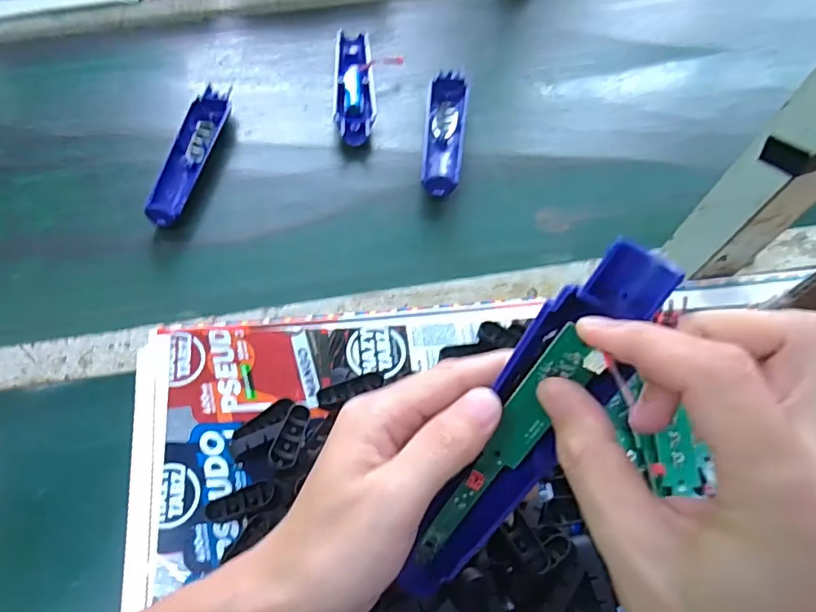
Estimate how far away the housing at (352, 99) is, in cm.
54.5
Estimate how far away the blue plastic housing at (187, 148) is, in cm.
50.0
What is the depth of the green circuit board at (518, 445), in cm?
23.0
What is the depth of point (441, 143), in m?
0.497
